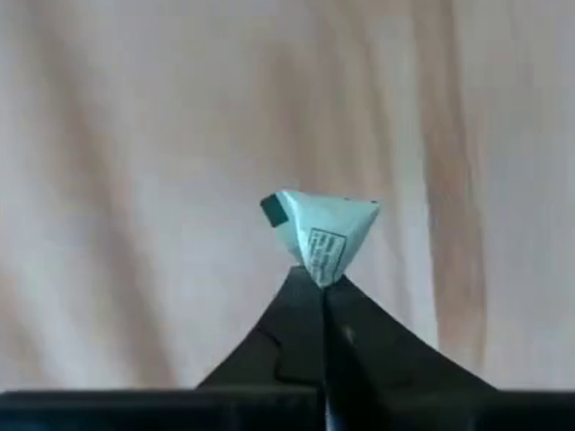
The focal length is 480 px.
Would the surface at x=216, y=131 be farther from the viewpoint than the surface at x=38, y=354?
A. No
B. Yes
A
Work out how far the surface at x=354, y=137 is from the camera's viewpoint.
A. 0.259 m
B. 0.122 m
B
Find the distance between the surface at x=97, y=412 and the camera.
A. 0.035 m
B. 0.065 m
A
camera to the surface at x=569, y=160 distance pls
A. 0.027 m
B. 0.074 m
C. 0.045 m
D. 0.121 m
D
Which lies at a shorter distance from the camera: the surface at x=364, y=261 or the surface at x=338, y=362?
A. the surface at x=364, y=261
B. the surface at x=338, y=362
B
